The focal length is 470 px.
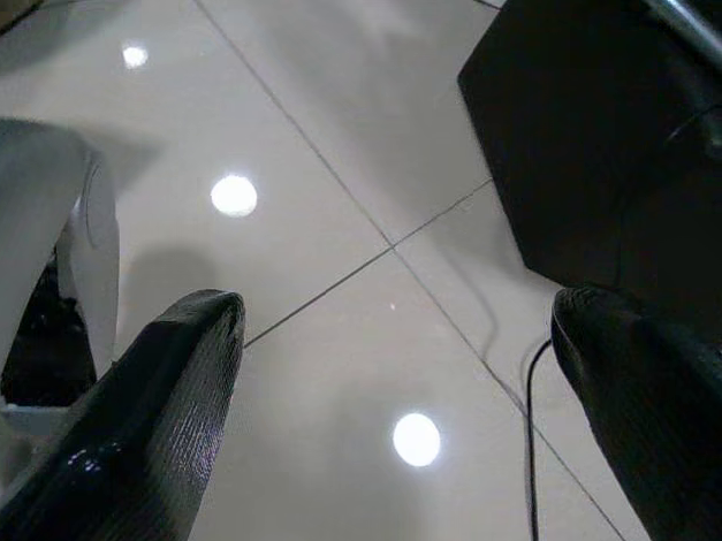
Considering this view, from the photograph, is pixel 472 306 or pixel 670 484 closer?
pixel 670 484

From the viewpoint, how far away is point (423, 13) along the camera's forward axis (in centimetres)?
96.7

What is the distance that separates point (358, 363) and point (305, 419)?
0.344 ft

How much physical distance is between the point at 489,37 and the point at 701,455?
2.989 ft

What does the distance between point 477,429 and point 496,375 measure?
0.293ft

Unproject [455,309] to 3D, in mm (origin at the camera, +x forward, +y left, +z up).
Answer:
(737, -147, -60)

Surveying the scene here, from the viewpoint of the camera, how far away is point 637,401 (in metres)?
0.075

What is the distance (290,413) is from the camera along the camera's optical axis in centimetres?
60.1

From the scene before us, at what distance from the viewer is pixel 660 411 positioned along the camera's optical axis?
70mm

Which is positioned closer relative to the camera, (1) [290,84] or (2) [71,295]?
(2) [71,295]

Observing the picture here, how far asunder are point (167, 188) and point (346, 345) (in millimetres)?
335

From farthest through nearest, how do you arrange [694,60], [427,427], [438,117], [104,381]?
[438,117] → [427,427] → [694,60] → [104,381]

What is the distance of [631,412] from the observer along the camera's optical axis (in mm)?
77

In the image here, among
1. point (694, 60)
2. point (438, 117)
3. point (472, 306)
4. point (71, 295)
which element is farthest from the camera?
point (438, 117)

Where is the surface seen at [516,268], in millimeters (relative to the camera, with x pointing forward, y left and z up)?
(806, -266, 3)

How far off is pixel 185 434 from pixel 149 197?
0.646 m

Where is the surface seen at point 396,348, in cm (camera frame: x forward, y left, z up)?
(68.0, -5.0, -11.2)

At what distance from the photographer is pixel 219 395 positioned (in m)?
0.088

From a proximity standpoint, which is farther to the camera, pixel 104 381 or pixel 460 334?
pixel 460 334

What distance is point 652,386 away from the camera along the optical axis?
0.071m

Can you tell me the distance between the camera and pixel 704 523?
0.065 metres

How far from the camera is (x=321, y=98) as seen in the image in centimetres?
81.8

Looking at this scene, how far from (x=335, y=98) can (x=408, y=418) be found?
21.71 inches
